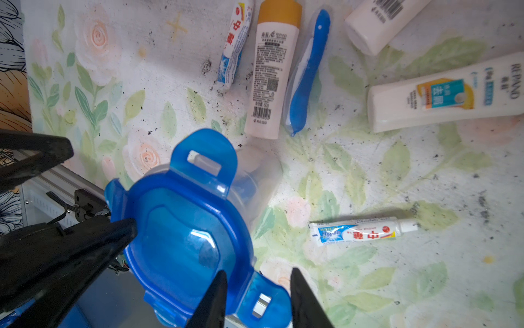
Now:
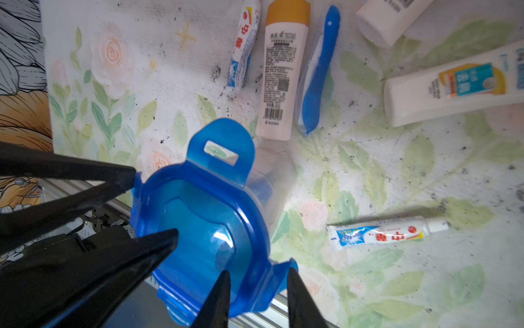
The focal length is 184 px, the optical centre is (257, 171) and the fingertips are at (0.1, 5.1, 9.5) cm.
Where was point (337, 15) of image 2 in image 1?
[327, 20]
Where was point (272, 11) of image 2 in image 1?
[264, 10]
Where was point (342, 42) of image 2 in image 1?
[331, 46]
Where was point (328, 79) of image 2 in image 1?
[316, 82]
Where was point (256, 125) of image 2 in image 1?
[245, 122]
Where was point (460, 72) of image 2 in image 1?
[435, 86]
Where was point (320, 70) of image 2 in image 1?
[308, 72]
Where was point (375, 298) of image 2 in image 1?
[350, 291]
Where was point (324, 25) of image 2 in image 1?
[314, 28]
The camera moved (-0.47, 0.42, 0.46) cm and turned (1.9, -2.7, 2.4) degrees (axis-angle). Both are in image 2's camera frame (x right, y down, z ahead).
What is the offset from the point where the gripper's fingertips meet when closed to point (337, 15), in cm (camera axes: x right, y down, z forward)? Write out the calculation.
Same point in image 1: (327, 20)
Lens distortion: small
Corrected for the turn = (327, 20) rotated by (-1.9, 2.7, -2.4) degrees = (329, 24)
Disparity in y = 24 - 15 = 9 px, too small to triangulate
Estimated depth ≈ 16.3 cm
Right of the camera ≈ 7.2 cm
Down from the camera ≈ -12.8 cm
Offset = (right, down, depth) - fingertips = (7.2, -12.8, 16.3) - (0.1, 5.1, 9.5) = (7.1, -17.9, 6.8) cm
Is that point where the fingertips would close? no
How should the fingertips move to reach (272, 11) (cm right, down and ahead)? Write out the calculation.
Same point in image 1: (264, 10)
Lens distortion: small
Corrected for the turn = (264, 10) rotated by (-1.9, 2.7, -2.4) degrees = (266, 20)
Disparity in y = 20 - 11 = 9 px, too small to triangulate
Estimated depth ≈ 17.4 cm
Right of the camera ≈ 1.4 cm
Down from the camera ≈ -14.1 cm
Offset = (right, down, depth) - fingertips = (1.4, -14.1, 17.4) - (0.1, 5.1, 9.5) = (1.3, -19.2, 7.9) cm
Is that point where the fingertips would close? no
